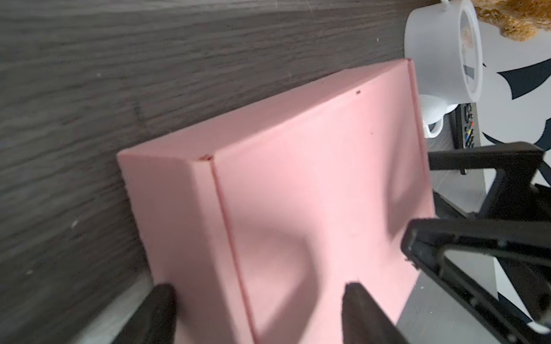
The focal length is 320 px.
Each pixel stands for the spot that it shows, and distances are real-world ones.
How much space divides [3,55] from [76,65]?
17 millimetres

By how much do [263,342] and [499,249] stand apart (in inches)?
3.62

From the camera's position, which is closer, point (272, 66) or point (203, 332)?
point (203, 332)

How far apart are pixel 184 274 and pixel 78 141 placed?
0.047 metres

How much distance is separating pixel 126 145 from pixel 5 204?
1.33 inches

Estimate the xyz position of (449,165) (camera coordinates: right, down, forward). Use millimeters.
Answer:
(96, -5, 187)

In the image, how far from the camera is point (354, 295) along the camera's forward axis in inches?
3.73

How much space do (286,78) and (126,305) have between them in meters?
0.113

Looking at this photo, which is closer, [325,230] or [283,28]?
[325,230]

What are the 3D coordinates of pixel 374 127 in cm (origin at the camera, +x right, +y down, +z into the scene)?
(3.8, -1.7, 12.6)

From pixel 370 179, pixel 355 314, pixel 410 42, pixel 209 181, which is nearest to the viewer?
pixel 209 181

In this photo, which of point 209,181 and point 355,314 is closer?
point 209,181

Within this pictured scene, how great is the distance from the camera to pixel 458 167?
0.187 meters

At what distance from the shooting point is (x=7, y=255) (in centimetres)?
8.0

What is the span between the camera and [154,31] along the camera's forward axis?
10.3cm

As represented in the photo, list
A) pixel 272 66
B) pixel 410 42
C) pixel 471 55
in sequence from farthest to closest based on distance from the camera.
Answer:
1. pixel 471 55
2. pixel 410 42
3. pixel 272 66

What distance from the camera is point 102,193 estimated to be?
9.6 cm

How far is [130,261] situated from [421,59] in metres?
0.274

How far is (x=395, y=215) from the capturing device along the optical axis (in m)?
0.145

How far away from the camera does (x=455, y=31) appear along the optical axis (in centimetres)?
26.2

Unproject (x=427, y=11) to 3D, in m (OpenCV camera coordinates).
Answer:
(0.137, -0.136, 0.282)

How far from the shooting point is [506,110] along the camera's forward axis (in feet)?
1.730

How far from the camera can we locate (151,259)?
0.325 feet
